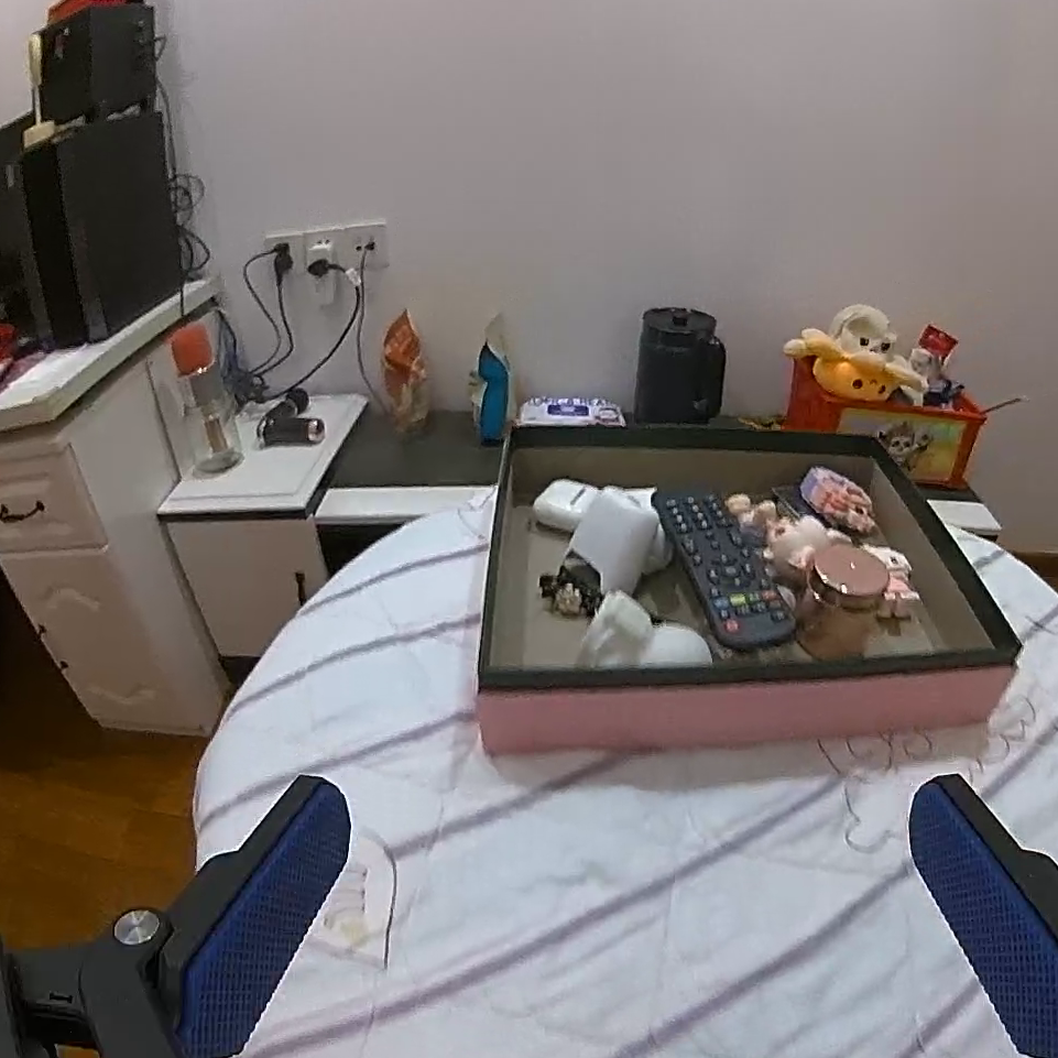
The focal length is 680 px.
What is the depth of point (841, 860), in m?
0.283
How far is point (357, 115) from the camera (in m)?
0.899
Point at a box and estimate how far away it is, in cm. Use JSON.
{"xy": [942, 663], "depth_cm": 31.1}
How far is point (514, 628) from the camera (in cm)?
38.6
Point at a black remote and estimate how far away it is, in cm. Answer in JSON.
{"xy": [746, 609], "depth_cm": 34.7}
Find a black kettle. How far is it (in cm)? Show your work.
Position in the image: (679, 385)
Opposite edges: (637, 363), (724, 371)
Apparent size = sqrt((724 - 637)^2 + (371 - 363)^2) = 87 px
Physical size ≈ 15.1 cm
Depth = focal length * physical size / apparent size = 680 * 15.1 / 87 = 118.0 cm
